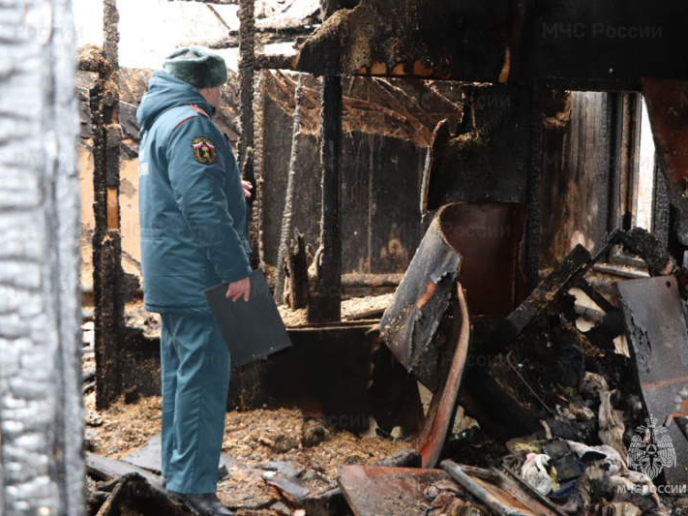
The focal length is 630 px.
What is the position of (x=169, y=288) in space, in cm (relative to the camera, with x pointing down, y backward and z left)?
(13, -267, 74)

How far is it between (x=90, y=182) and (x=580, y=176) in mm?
6822

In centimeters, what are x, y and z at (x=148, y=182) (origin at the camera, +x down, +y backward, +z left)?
(-33, -274, 85)

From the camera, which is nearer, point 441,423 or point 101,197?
point 441,423

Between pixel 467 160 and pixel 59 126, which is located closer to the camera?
pixel 59 126

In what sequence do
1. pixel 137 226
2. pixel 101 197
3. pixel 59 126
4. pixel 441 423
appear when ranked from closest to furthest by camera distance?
pixel 59 126 < pixel 441 423 < pixel 101 197 < pixel 137 226

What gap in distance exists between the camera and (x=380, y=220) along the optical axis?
7.68 meters

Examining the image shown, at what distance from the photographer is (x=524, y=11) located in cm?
397

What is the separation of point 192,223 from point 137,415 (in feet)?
5.79

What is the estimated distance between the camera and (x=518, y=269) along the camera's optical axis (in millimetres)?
4199

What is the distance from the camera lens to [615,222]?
665 centimetres

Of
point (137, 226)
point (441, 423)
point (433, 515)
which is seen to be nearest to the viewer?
point (433, 515)

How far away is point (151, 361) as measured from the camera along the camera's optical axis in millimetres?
3926

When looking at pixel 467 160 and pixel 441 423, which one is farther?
pixel 467 160

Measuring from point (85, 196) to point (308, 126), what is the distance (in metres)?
3.89

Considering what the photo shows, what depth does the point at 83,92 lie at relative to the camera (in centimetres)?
822

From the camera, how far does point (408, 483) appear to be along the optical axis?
2.85 m

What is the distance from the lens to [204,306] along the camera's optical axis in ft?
8.72

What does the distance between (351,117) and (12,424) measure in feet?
22.7

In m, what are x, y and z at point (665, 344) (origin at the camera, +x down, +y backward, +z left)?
(0.45, -3.35, -1.69)

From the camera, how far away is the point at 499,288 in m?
4.25

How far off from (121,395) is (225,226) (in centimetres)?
187

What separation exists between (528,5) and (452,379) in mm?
2418
